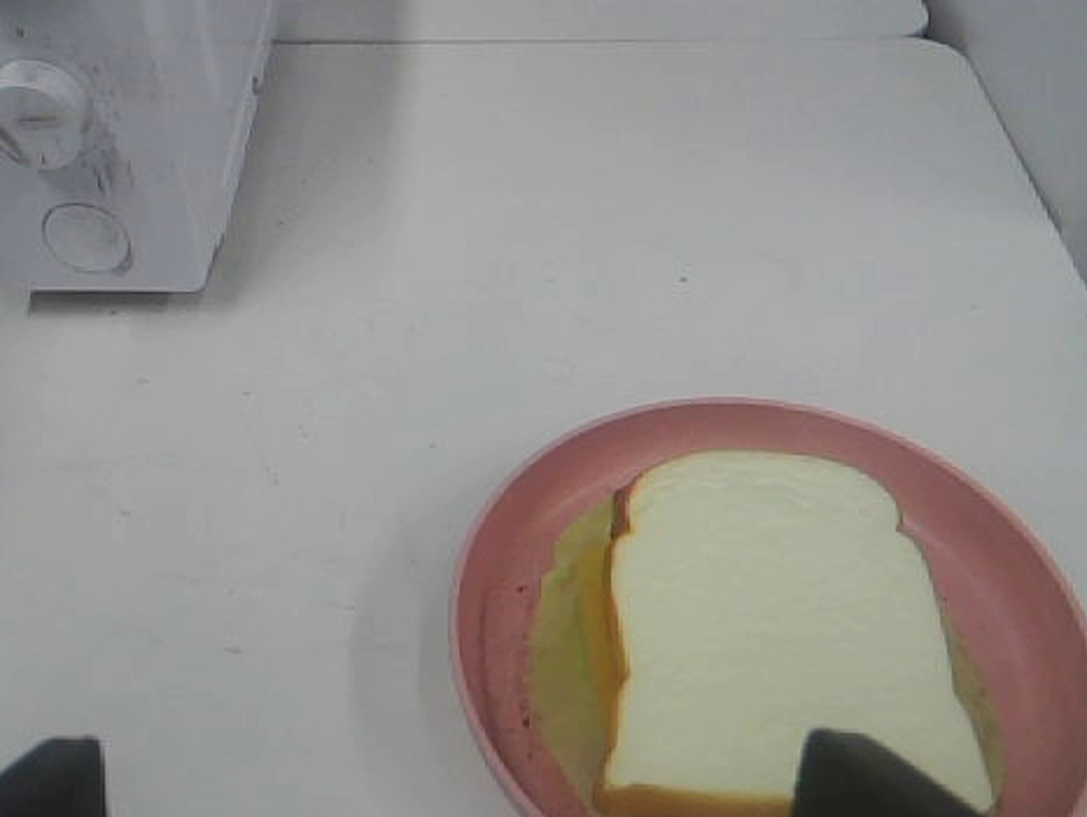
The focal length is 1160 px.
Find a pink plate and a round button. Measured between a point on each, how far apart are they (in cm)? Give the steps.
Pink plate: at (1011, 605), depth ≈ 41.2 cm
Round button: at (87, 239), depth ≈ 50.0 cm
Difference in the image plane ≈ 38.2 cm
Depth difference = 50.0 − 41.2 = 8.8 cm
Total distance = √(difference in the image plane² + depth difference²) = √(38.2² + 8.8²) = 39.2 cm
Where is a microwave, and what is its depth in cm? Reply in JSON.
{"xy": [66, 134], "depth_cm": 44.4}
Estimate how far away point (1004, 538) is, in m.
0.417
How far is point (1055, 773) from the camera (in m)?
0.370
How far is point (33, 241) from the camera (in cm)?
50.2
